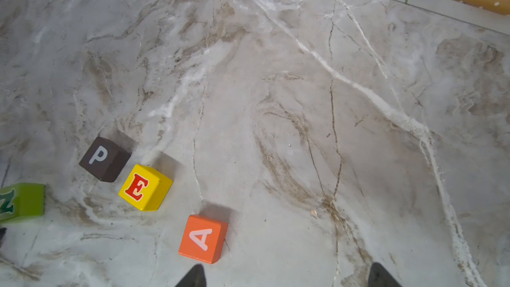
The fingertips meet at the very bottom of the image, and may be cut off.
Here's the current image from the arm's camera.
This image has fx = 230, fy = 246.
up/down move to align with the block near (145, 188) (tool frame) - Down: 29mm.
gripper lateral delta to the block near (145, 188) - Left: 121mm.
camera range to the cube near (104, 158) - 208mm.
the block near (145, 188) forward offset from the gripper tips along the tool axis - 94mm.
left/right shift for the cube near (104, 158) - Left: 168mm.
